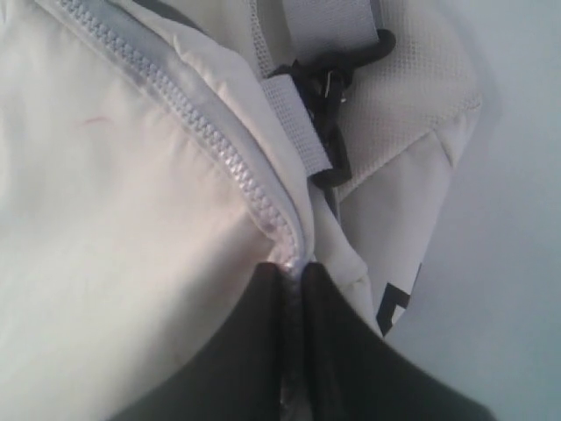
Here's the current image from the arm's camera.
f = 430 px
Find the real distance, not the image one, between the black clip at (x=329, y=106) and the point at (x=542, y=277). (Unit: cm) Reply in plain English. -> Straight-line distance, the black clip at (x=329, y=106) to the point at (x=542, y=277): 10.0 centimetres.
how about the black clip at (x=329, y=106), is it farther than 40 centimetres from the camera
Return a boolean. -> False
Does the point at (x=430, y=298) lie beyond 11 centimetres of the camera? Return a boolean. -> True
